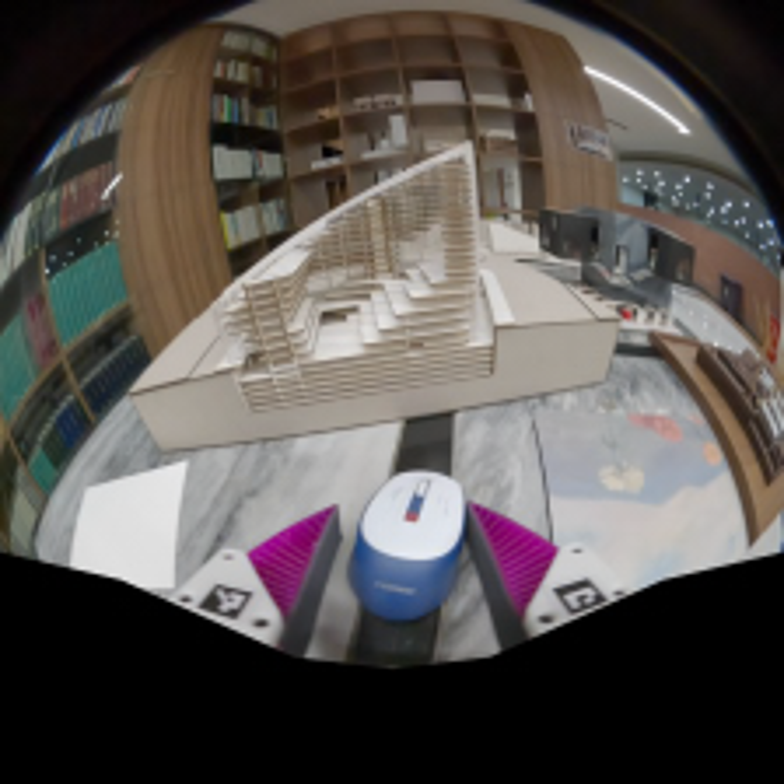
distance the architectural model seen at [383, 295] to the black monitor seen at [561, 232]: 0.43 m.
